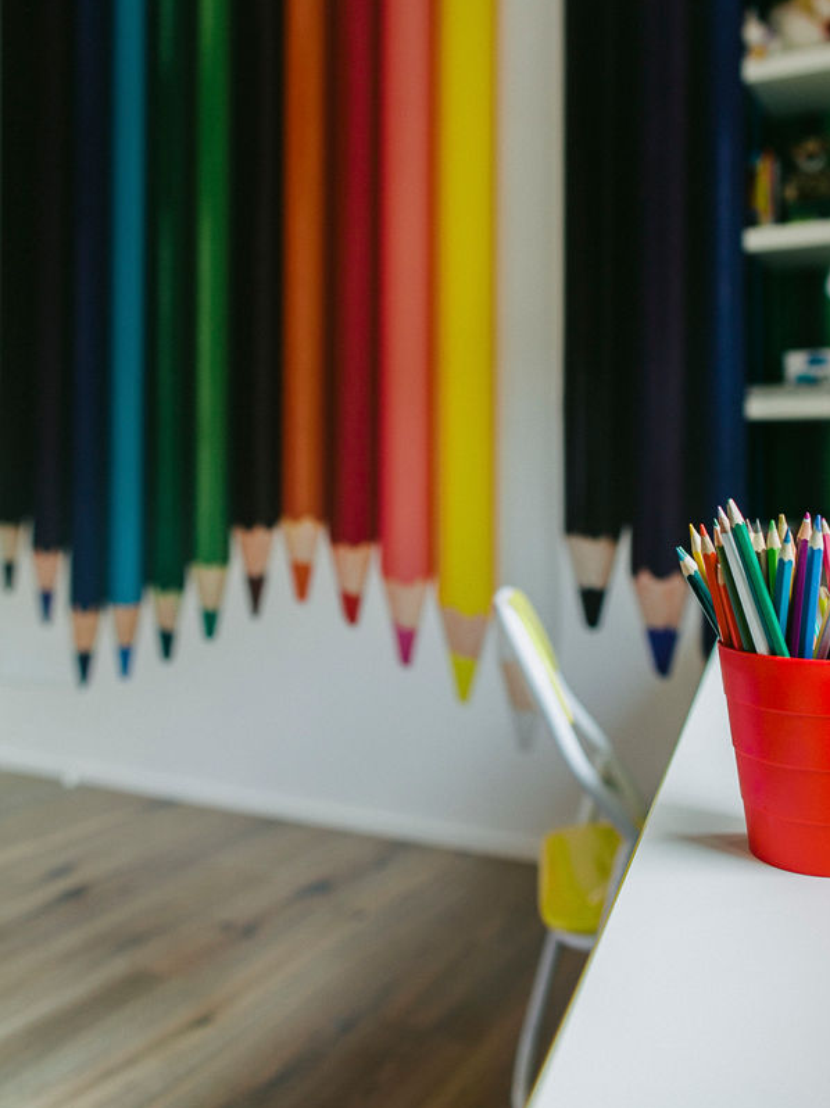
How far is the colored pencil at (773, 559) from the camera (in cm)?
65.1
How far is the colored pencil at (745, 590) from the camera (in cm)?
64.3
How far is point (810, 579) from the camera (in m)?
0.628
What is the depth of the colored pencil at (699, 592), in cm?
69.2
